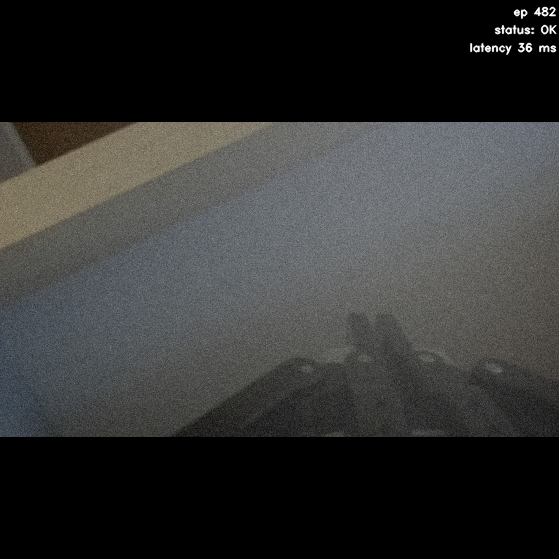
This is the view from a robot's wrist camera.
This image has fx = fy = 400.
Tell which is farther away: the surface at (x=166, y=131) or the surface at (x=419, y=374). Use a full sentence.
Looking at the surface at (x=166, y=131) and the surface at (x=419, y=374), the one further back is the surface at (x=166, y=131).
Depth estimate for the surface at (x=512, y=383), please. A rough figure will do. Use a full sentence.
The camera is separated from the surface at (x=512, y=383) by 11 cm.
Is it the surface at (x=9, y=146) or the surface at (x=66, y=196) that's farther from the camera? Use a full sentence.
When the surface at (x=9, y=146) and the surface at (x=66, y=196) are compared by camera distance, the farther is the surface at (x=9, y=146).
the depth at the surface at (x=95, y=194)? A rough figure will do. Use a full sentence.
The surface at (x=95, y=194) appears at a camera distance of 18 cm.
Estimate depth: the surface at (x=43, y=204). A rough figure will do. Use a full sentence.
The camera depth at the surface at (x=43, y=204) is 18 cm.
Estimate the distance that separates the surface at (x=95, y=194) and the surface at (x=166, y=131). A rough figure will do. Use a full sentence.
A string stretched from the surface at (x=95, y=194) to the surface at (x=166, y=131) would measure 4 cm.
